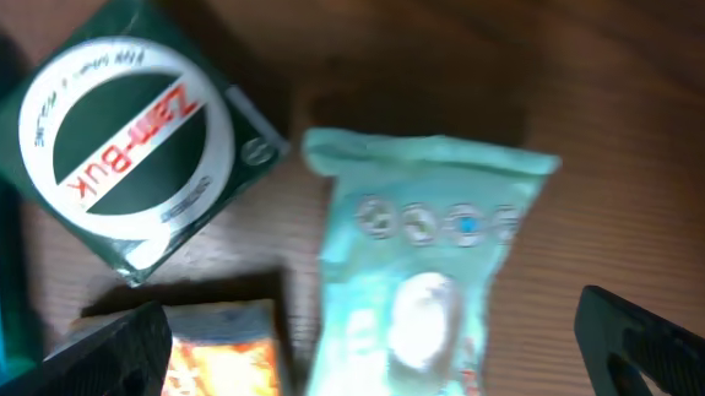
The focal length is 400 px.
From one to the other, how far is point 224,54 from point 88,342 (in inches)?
3.97

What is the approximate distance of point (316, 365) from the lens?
0.138m

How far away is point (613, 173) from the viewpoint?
168 millimetres

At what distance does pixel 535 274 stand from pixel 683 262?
0.076 m

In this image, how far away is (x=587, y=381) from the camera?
83 millimetres

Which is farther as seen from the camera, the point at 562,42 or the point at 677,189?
the point at 677,189

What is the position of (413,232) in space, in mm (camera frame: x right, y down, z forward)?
(20, 11, 132)

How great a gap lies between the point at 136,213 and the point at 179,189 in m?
0.015

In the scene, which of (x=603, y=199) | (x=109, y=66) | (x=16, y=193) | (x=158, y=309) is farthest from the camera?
(x=603, y=199)

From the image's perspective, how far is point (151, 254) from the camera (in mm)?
124

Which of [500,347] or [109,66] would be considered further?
[500,347]

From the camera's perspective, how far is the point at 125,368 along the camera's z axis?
7.7 cm

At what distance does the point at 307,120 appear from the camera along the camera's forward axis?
14.6cm

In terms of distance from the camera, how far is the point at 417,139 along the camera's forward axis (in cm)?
13.8

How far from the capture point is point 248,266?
0.154 m

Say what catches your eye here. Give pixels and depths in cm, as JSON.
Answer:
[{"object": "pale green packet", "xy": [422, 274], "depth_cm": 13.2}]

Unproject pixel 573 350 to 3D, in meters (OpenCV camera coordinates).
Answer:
(0.050, 0.034, 0.089)

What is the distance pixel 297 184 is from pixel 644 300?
0.170m
